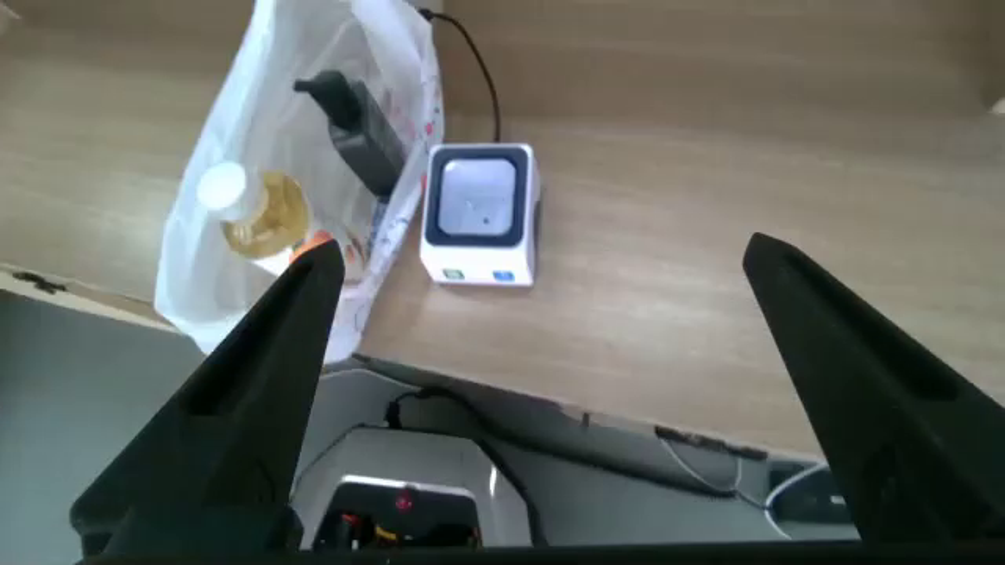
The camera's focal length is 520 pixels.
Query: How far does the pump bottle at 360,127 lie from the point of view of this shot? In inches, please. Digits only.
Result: 17.2
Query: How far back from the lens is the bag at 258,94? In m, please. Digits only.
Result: 0.425
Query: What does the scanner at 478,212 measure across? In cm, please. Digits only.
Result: 9.7
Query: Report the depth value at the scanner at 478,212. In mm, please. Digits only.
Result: 436
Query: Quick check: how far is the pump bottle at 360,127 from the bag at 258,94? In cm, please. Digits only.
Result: 8.6
